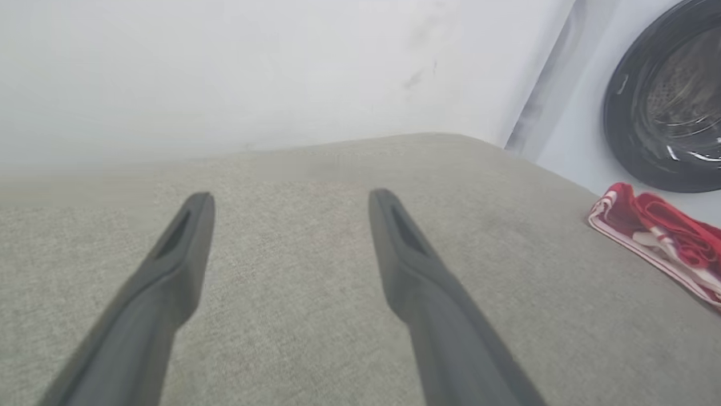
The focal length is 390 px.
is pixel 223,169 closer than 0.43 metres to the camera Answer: yes
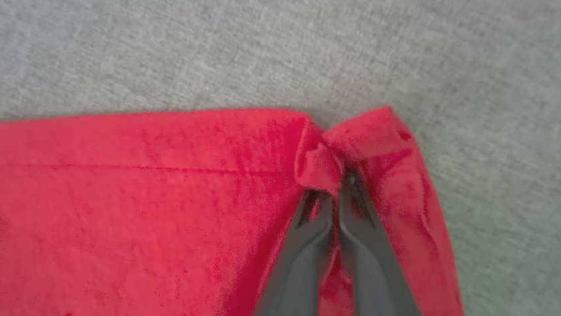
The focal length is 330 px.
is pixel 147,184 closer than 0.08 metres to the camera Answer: no
